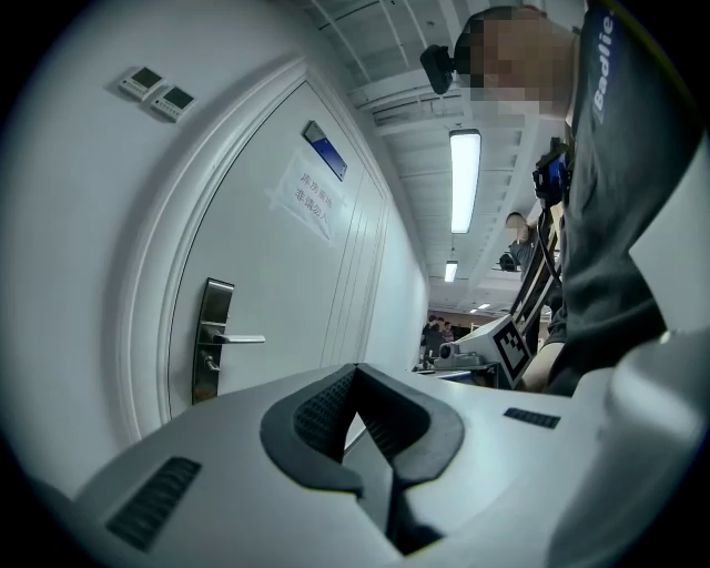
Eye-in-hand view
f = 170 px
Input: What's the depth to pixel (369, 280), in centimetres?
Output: 108
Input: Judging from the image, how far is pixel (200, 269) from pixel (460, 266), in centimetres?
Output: 395
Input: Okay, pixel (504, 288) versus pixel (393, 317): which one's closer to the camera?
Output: pixel (393, 317)
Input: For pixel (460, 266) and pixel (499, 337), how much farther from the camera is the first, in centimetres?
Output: 309
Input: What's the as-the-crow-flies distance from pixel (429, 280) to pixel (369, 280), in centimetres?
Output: 339
